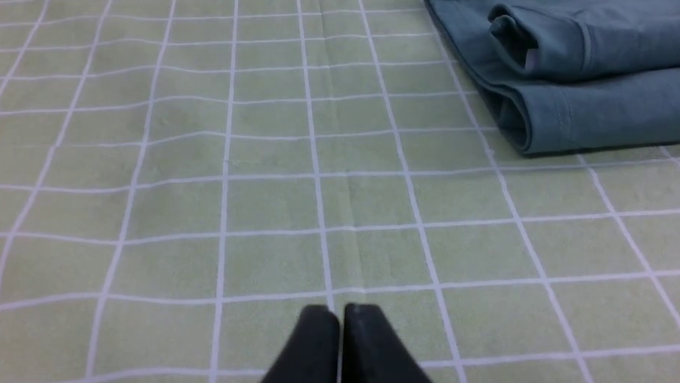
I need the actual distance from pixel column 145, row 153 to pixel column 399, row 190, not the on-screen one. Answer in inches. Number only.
5.5
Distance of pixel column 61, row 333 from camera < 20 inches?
yes
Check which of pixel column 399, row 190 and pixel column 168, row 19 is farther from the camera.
pixel column 168, row 19
